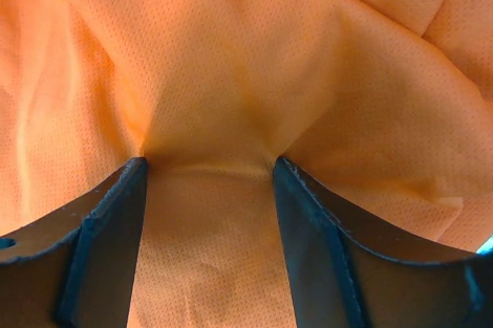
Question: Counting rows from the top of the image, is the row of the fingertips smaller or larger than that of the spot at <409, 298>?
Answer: smaller

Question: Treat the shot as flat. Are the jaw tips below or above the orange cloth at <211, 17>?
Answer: below

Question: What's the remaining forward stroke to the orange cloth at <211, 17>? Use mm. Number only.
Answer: 21

